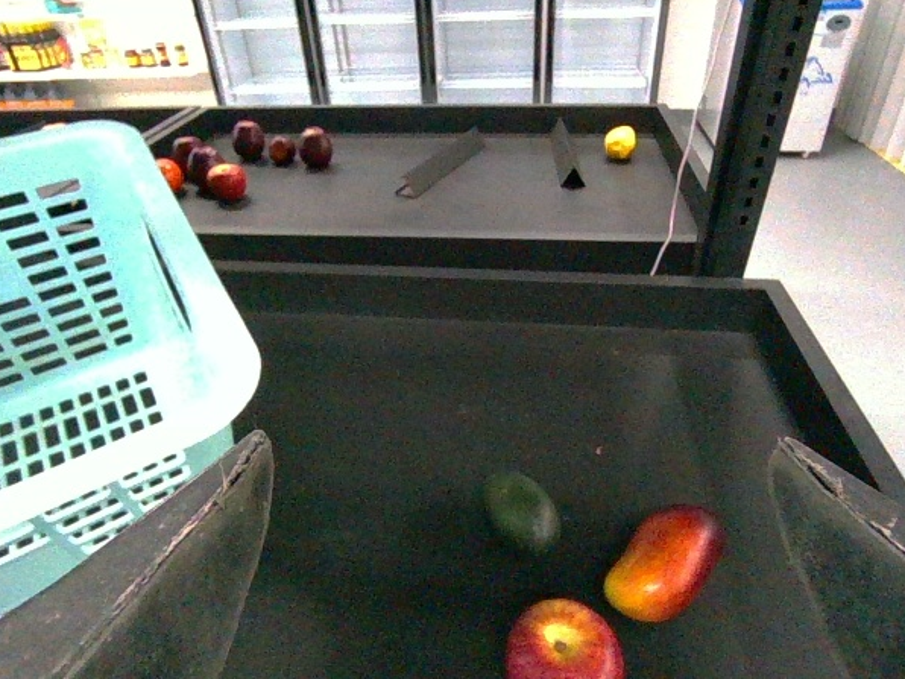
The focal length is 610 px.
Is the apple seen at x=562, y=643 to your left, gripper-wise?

no

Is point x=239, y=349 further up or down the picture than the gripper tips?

up

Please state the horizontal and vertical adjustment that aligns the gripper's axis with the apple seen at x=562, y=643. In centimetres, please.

right: 5.4 cm, down: 32.4 cm

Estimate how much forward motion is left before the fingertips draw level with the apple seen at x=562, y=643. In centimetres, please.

approximately 16.8 cm

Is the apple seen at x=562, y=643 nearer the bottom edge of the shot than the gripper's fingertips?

yes

